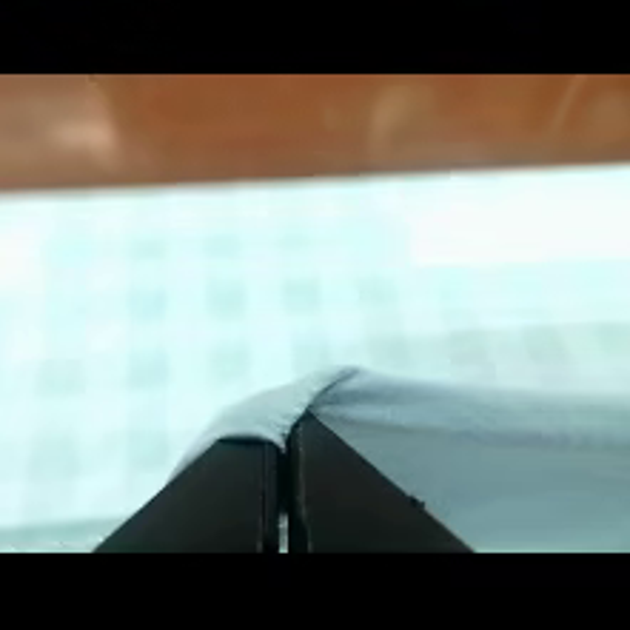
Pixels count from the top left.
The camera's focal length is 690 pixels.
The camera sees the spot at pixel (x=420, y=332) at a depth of 26.6 inches.
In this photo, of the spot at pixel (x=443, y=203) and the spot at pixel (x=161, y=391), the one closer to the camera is the spot at pixel (x=161, y=391).
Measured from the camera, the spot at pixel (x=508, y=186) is 29.9 inches away.
